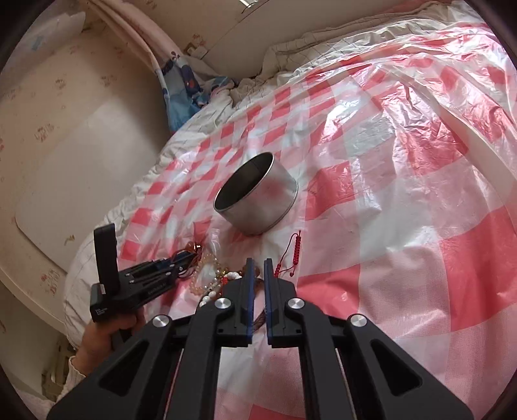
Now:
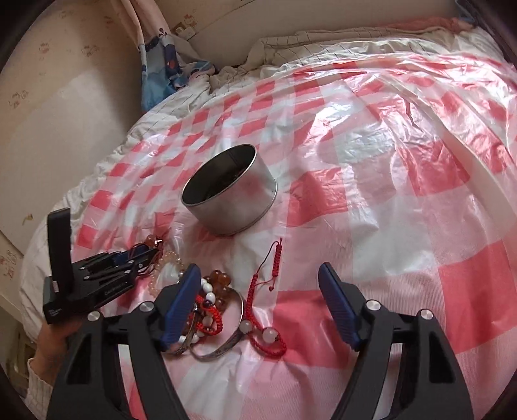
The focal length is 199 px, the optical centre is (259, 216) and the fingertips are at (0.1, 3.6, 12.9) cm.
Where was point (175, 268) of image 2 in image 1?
[213, 267]
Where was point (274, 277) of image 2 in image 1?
[294, 265]
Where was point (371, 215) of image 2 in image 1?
[375, 199]
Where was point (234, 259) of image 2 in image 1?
[262, 254]
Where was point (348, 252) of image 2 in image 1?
[355, 236]
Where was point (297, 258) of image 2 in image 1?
[314, 247]
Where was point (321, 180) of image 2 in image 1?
[332, 175]
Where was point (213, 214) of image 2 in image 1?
[243, 217]
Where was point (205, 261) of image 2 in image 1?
[239, 258]
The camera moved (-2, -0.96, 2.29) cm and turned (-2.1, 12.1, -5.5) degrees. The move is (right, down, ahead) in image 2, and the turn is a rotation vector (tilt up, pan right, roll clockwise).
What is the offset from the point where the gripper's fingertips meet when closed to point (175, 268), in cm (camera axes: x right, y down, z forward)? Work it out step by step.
Same point in image 1: (213, 267)
Lens distortion: too large to triangulate
Estimated depth ~ 20.3 cm
Right of the camera ~ -9.4 cm
Down from the camera ~ 5.8 cm
Offset = (right, down, depth) - fingertips = (-9.4, 5.8, 20.3) - (0.1, 3.6, 12.9) = (-9.5, 2.2, 7.4) cm
Between the fingers? no
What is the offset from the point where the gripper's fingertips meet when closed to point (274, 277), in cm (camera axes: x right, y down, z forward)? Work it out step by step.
Same point in image 1: (294, 265)
Lens distortion: small
Without the rotation = (294, 265) rotated by (2.1, -12.1, 5.5) degrees = (247, 258)
Parallax in x = 247 - 274 = -27 px
Pixels from centre = 247 - 259 = -12 px
Depth = (focal length * move right - pixels from centre * move ahead) / parallax = (199 * (-2) - (-12) * 2.29) / (-27) = (-398 - (-27.48)) / (-27) = -370.52 / (-27) = 13.7 cm
Right of the camera ~ 1.0 cm
Down from the camera ~ 4.4 cm
Offset = (right, down, depth) - fingertips = (1.0, 4.4, 13.7) - (0.1, 3.6, 12.9) = (0.9, 0.8, 0.8) cm
Between the fingers? maybe
